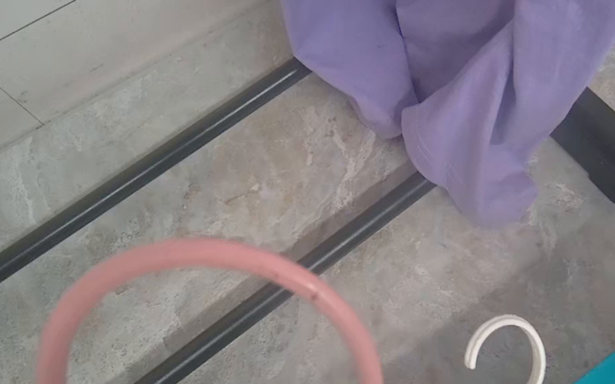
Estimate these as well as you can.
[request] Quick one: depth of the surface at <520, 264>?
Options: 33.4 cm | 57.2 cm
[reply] 33.4 cm
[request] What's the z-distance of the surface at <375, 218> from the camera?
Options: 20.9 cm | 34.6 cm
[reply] 34.6 cm
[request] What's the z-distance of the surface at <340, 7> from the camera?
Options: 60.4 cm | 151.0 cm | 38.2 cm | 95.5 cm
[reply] 38.2 cm
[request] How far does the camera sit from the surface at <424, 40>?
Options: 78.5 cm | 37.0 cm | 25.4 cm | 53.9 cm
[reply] 37.0 cm
